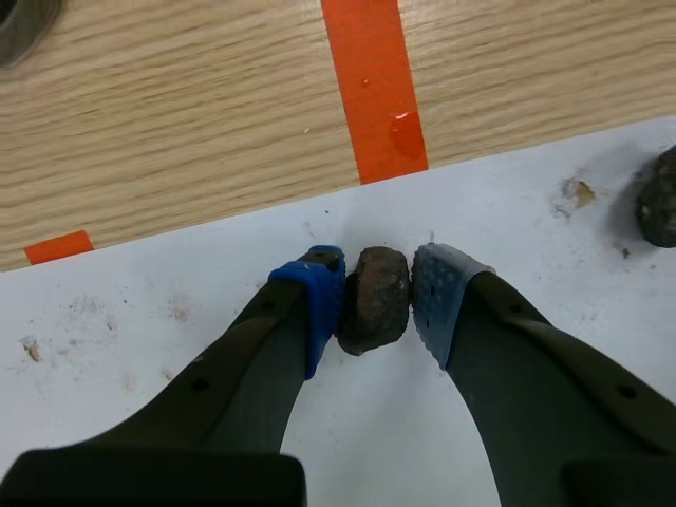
<question>How far does point (554,88) lie from the point of view of this shot?
1) 11 centimeters
2) 21 centimeters</question>
<answer>1</answer>
<question>Between point (113,147) and point (404,474), which is further from where the shot was taken?
1) point (404,474)
2) point (113,147)</question>
<answer>1</answer>
<question>Based on this photo, what's the distance between point (554,88) and point (404,474)?
1) 8 centimeters
2) 35 centimeters
3) 22 centimeters
4) 13 centimeters</question>
<answer>4</answer>
<question>Tell me the distance from the viewpoint to point (575,296).
1) 25 centimeters
2) 13 centimeters
3) 48 centimeters
4) 7 centimeters</question>
<answer>2</answer>
<question>Which is farther out, point (67,431) or point (612,413)?
1) point (67,431)
2) point (612,413)</question>
<answer>1</answer>
<question>For this image, determine the depth of point (338,424).
1) 6 centimeters
2) 30 centimeters
3) 14 centimeters
4) 65 centimeters</question>
<answer>3</answer>
